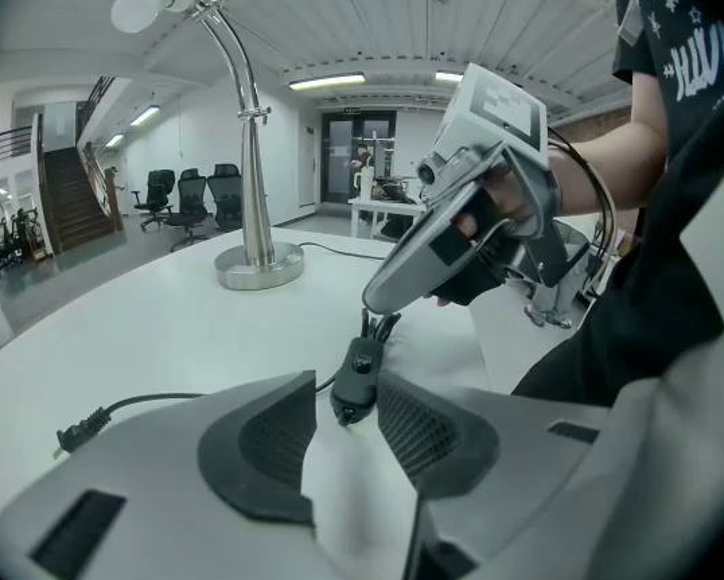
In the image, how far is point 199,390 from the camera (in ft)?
0.417

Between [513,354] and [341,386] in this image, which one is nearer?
[341,386]

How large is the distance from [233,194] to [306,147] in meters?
2.427

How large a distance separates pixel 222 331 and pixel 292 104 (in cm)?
448.5

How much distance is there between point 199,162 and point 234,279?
383.8 cm

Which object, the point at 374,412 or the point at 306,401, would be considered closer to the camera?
the point at 306,401

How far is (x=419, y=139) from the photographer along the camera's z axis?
3.494 meters

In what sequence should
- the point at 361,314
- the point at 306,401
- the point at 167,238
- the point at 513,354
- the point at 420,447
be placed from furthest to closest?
1. the point at 167,238
2. the point at 513,354
3. the point at 361,314
4. the point at 306,401
5. the point at 420,447

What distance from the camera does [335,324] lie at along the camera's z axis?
22.1cm

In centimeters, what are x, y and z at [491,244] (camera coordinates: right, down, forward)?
(10.8, -3.6, 15.1)

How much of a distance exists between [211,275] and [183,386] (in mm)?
222

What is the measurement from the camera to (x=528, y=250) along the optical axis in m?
0.124

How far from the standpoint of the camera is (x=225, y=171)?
1.912 meters

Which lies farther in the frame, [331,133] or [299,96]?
[331,133]

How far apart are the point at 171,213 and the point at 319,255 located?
3342 mm

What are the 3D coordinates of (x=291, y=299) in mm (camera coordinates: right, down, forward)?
(-92, 13, 255)

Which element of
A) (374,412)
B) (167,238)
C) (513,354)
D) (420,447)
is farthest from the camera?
(167,238)

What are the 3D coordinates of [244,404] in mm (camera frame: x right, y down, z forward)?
(-46, 47, 68)

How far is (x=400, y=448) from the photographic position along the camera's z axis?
0.297ft

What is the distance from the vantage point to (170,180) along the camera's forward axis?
2325mm

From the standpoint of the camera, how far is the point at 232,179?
2008 mm

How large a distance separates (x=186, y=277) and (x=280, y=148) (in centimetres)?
377.8

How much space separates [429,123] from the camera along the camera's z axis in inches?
130.68
